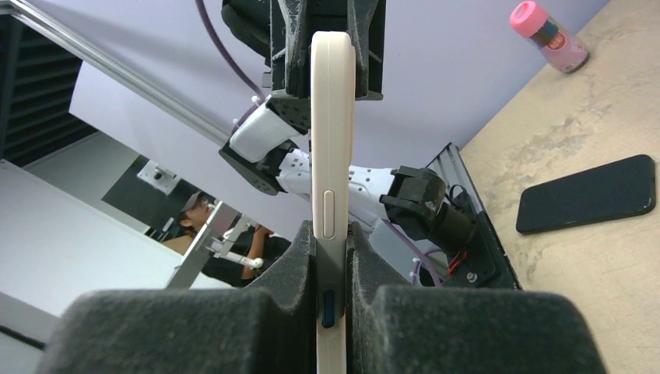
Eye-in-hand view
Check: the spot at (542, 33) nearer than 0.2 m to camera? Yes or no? no
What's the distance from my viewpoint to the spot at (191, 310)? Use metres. 0.03 m
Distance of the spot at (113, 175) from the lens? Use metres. 3.29 m
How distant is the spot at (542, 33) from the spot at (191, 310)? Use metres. 0.62 m
